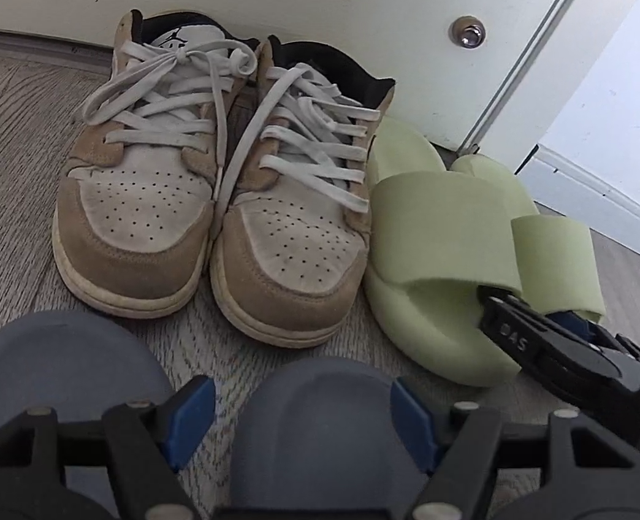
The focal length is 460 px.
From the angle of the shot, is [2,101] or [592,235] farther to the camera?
[592,235]

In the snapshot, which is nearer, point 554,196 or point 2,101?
point 2,101

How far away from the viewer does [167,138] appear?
23.2 centimetres

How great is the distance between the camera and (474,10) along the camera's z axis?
350 mm

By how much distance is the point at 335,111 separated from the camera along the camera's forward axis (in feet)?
0.904

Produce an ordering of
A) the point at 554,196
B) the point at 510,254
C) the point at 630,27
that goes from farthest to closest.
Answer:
the point at 554,196 > the point at 630,27 > the point at 510,254

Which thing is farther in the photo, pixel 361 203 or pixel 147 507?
pixel 361 203

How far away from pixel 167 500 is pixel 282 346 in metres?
0.168

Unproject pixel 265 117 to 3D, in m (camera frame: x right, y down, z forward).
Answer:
(-0.030, -0.081, 0.254)

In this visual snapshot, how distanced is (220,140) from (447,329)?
0.564 ft

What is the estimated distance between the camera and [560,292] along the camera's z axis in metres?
0.308

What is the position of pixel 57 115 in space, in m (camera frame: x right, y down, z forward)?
(-0.199, -0.111, 0.301)

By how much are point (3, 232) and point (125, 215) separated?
0.090 meters

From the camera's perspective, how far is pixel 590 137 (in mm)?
452

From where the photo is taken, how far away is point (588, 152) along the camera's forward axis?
0.470 metres

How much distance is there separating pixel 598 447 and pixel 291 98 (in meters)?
0.238

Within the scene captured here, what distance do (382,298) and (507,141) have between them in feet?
0.916

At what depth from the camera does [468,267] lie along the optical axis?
0.272 meters

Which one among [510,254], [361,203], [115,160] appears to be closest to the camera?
[115,160]

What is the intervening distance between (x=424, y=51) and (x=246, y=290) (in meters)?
0.289

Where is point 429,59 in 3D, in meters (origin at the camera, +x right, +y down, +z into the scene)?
(0.101, -0.183, 0.389)

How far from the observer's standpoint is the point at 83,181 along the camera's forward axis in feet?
0.711

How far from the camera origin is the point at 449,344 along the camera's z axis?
0.268 m
